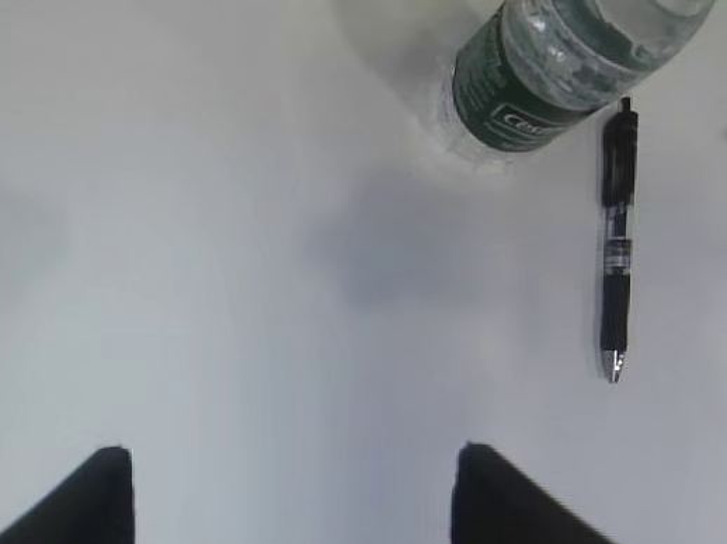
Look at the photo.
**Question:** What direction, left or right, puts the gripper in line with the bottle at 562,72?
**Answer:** Right

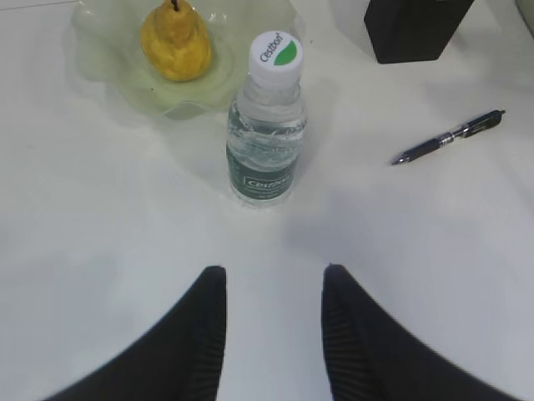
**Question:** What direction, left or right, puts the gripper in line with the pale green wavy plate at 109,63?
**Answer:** Left

